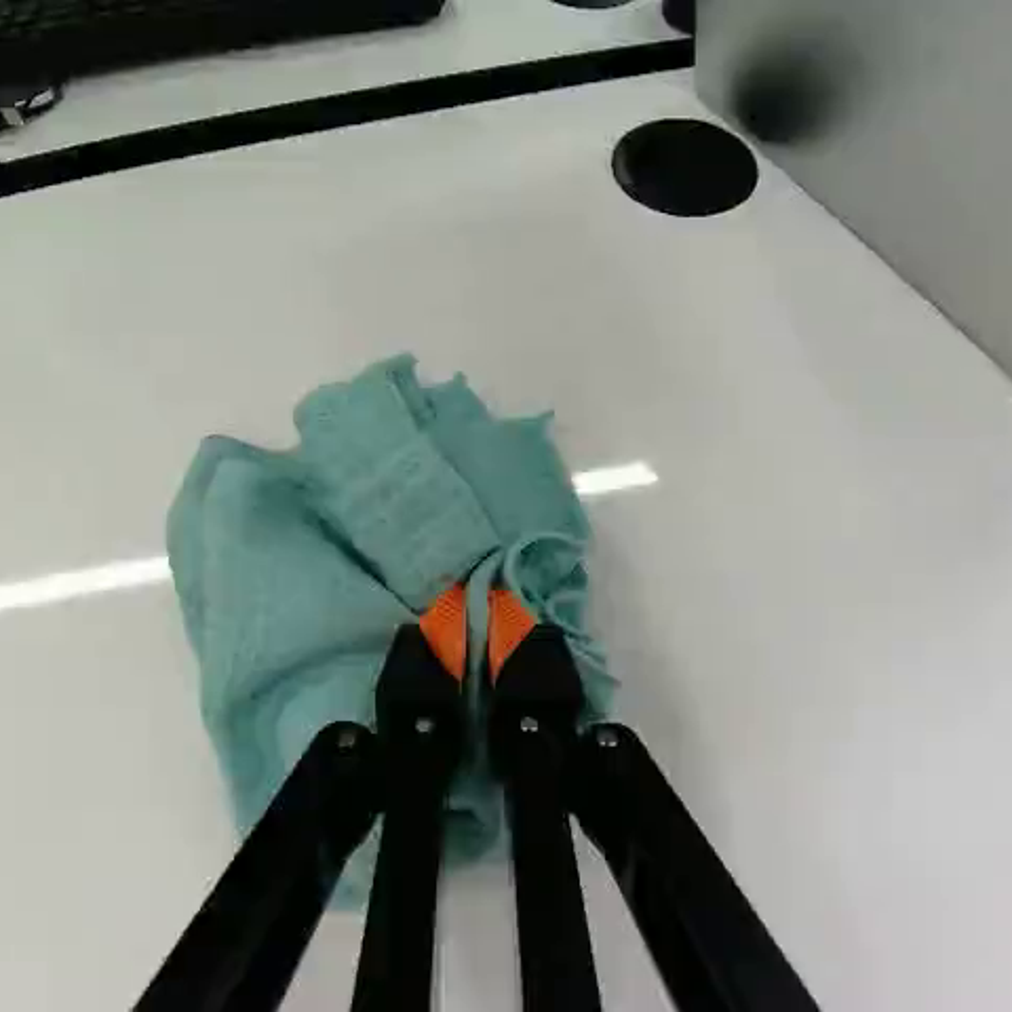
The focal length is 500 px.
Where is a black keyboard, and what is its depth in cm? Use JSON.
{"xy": [98, 43], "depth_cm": 33.7}
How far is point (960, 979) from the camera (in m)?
0.16
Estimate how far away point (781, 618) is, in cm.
21.3
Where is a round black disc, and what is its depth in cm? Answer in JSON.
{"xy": [684, 167], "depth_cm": 31.2}
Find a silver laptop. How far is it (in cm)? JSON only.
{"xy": [960, 188], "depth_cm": 22.0}
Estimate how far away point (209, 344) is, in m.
0.28
